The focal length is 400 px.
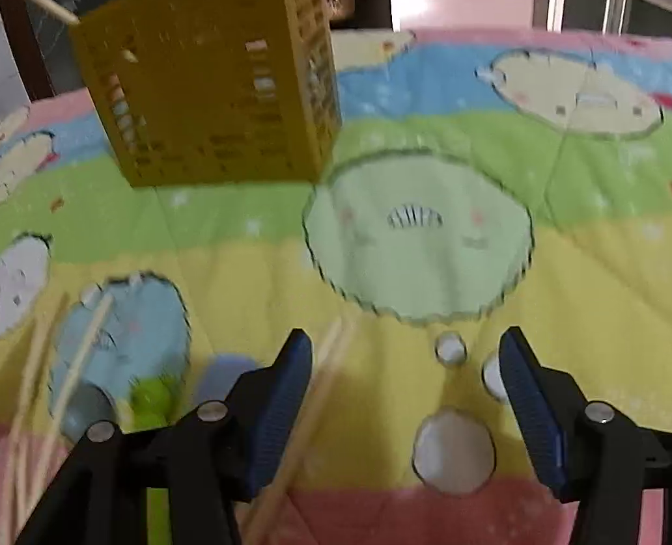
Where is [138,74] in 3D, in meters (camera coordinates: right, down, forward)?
(-0.121, -0.110, 0.195)

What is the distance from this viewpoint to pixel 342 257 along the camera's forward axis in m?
0.186

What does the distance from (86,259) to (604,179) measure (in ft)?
1.041

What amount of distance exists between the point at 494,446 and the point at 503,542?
35 millimetres

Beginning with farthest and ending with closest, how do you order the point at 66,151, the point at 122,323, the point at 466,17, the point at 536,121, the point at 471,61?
the point at 466,17
the point at 66,151
the point at 471,61
the point at 536,121
the point at 122,323

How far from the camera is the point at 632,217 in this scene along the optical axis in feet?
0.533

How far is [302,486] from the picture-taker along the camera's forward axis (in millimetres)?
125

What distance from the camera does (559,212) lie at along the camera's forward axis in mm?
177

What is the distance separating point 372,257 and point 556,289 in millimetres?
83

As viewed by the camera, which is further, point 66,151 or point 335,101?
point 66,151

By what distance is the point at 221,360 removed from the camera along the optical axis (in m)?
0.163

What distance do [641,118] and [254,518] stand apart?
328 millimetres

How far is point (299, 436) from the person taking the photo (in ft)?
0.452

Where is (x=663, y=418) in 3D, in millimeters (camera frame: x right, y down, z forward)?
(116, 59, 104)

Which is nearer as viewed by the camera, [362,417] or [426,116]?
[362,417]

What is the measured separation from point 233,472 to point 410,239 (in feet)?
0.454

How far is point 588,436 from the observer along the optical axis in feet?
0.218

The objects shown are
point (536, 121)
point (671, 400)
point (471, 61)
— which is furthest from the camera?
point (471, 61)

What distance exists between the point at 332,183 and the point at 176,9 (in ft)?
0.431

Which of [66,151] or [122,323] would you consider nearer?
[122,323]

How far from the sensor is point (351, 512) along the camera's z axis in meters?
0.116

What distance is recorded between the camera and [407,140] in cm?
23.7

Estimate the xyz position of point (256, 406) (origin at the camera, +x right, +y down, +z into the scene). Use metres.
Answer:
(-0.018, 0.030, 0.086)
